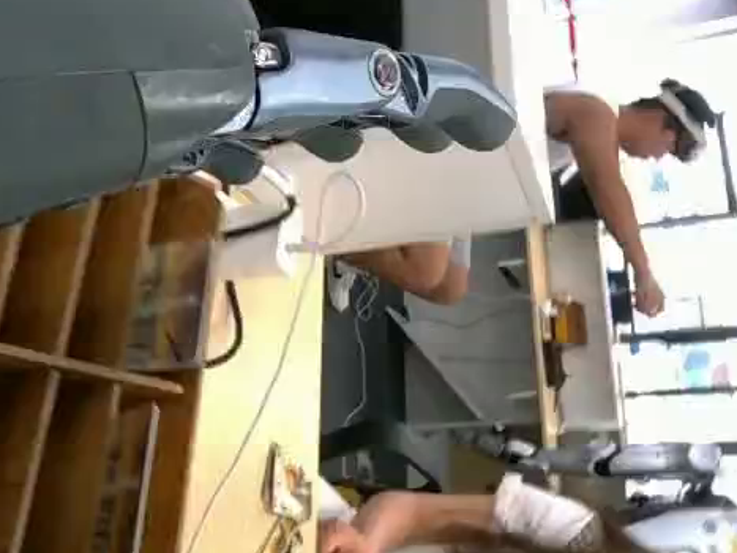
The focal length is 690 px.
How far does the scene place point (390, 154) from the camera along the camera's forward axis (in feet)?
2.007

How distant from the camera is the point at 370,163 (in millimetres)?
627

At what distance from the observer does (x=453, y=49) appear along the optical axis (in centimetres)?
74.1

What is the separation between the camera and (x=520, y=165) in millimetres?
615

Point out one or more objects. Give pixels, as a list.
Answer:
- rack (65, 449)

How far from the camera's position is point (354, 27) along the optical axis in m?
0.715
